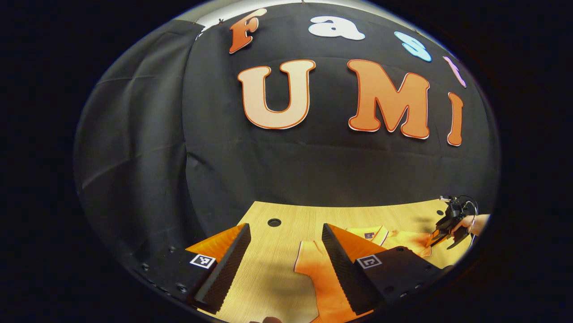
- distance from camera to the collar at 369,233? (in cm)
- 42.8cm.
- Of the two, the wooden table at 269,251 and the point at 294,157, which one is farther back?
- The point at 294,157.
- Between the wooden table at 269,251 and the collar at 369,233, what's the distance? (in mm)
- 383mm.
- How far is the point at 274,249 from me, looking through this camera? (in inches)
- 16.3in.
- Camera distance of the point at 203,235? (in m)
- 0.648m.
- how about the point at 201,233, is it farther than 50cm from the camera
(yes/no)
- Yes.
